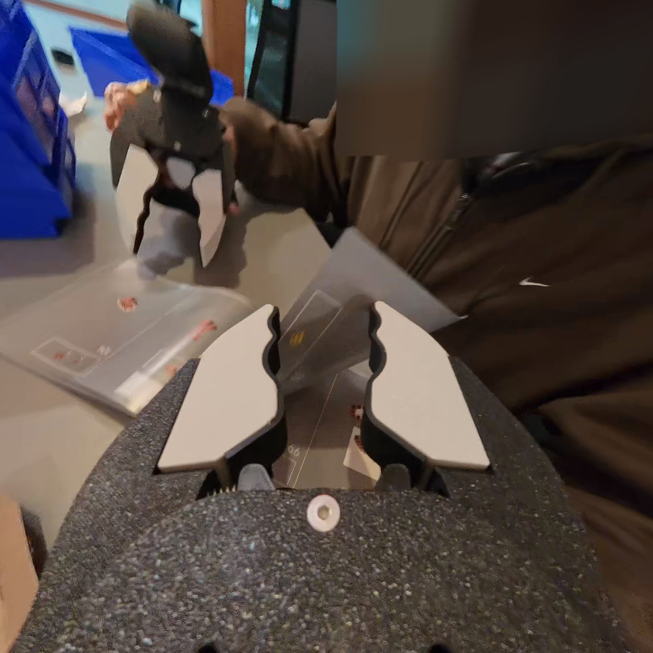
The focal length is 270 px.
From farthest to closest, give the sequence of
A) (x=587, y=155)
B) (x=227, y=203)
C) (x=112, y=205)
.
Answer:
(x=112, y=205) > (x=227, y=203) > (x=587, y=155)

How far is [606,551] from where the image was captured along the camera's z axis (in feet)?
0.561

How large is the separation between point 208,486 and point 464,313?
276 millimetres

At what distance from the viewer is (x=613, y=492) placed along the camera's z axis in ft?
0.606

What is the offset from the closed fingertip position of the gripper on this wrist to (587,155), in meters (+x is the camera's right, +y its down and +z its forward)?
(0.185, -0.111, 0.049)

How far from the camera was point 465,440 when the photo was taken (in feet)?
0.217

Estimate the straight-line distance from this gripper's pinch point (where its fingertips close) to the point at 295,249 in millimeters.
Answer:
266

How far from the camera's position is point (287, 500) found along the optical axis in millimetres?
52

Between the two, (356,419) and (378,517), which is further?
(356,419)

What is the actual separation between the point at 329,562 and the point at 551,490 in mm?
48

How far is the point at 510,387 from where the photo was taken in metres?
0.262

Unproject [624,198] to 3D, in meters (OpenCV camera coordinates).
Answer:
(0.200, -0.086, 0.184)

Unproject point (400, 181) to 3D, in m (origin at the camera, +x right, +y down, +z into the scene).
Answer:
(0.086, -0.170, 0.320)

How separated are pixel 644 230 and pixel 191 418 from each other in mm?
280

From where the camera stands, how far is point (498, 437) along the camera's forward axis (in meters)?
0.067

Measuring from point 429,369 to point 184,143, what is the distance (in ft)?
0.980

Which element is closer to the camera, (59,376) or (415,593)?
(415,593)

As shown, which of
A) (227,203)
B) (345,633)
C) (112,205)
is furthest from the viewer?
(112,205)

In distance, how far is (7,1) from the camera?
0.798ft

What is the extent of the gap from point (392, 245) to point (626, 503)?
11.66 inches

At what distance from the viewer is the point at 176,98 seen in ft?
0.821

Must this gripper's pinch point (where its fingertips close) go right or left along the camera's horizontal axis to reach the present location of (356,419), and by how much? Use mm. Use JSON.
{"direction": "right", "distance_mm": 28}

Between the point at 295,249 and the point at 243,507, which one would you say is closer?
the point at 243,507

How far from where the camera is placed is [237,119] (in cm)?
34.5

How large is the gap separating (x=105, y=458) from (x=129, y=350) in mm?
186

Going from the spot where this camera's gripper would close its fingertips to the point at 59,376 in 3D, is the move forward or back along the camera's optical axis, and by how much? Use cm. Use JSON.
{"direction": "forward", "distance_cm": 5.8}

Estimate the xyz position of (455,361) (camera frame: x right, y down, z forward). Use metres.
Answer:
(0.042, 0.011, 0.090)
